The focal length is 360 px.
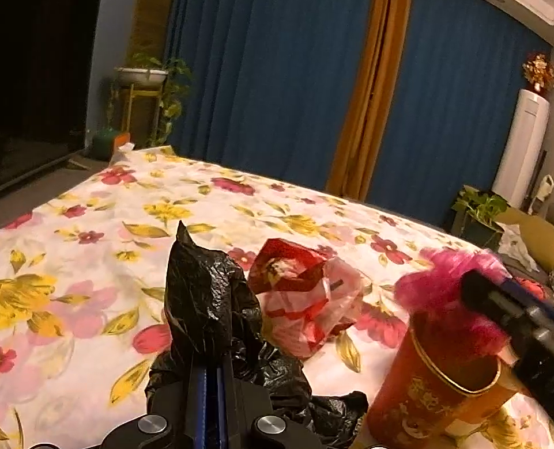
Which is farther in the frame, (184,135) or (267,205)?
(184,135)

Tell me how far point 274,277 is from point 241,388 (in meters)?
0.17

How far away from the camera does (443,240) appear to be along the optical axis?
25.28 inches

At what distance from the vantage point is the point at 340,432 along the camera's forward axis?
4.43 inches

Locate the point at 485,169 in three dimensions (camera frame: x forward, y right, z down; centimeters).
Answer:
(299.2, 206.3, -59.3)

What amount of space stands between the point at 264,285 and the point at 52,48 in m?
1.41

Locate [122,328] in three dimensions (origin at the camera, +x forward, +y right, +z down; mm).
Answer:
(229, -111, 75)

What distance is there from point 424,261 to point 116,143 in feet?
5.25

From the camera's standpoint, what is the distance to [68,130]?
138.1 cm

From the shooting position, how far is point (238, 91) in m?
2.91

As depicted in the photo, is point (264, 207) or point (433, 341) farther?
point (264, 207)

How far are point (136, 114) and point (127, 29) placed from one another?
0.70 metres

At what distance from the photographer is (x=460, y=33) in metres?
2.58

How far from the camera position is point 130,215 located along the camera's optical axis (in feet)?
1.30

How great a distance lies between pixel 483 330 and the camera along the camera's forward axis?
152 mm

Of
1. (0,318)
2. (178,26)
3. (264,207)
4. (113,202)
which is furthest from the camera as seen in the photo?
(178,26)

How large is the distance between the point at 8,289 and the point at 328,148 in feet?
9.89

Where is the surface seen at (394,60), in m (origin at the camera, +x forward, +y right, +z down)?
(2.760, 1.081, -1.457)

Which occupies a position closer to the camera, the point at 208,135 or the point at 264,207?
the point at 264,207

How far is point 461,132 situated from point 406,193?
0.82 m

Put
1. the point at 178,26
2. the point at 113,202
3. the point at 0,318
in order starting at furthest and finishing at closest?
the point at 178,26 > the point at 113,202 > the point at 0,318

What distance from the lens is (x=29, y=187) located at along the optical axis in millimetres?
1205

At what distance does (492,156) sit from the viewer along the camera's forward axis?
294.4cm
